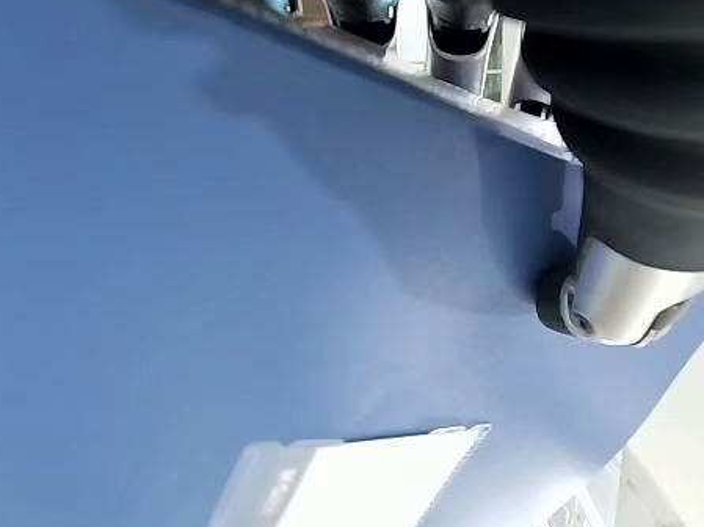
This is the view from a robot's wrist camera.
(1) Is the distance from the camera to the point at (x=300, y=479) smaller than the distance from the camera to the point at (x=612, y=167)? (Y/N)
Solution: N
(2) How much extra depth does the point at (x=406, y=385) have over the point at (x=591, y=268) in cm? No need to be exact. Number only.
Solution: 4
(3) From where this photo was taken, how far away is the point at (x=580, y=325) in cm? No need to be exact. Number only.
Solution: 10
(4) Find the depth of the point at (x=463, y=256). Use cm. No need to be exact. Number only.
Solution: 10
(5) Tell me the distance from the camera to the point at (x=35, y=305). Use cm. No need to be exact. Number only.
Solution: 9
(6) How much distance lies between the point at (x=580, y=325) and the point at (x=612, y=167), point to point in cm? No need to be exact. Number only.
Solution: 5
